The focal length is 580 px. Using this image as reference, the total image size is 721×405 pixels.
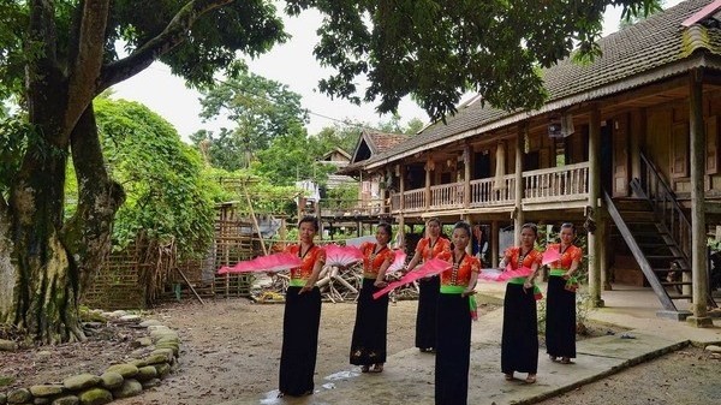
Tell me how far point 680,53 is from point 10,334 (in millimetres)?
10058

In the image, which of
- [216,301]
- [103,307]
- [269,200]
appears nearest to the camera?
[103,307]

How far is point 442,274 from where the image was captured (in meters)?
4.93

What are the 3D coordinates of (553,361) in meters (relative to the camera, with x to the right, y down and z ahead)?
(2.27, 1.86, 6.79)

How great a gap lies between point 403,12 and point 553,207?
6751 millimetres

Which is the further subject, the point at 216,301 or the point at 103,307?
the point at 216,301

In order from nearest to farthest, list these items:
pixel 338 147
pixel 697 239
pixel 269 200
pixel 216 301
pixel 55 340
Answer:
pixel 55 340 → pixel 697 239 → pixel 216 301 → pixel 269 200 → pixel 338 147

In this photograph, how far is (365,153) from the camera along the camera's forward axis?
29516mm

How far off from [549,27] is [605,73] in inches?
163

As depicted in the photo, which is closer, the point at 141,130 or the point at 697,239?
the point at 697,239

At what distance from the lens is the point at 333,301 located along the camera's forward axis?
576 inches

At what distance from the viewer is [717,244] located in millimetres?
16250

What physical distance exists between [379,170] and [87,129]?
54.1 ft

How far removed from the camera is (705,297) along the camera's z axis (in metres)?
8.90

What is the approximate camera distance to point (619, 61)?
10.8 m

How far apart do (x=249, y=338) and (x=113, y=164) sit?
5959 mm

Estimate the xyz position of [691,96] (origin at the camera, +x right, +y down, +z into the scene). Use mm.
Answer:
(5208, -1664, 9094)

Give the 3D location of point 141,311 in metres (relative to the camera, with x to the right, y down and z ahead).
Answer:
(-4.75, 2.37, 12.53)

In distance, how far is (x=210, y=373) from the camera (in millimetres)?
7086

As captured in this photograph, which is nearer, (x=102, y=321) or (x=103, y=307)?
(x=102, y=321)

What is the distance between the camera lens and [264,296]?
593 inches

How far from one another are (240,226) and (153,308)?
166 inches

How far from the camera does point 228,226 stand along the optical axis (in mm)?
16219
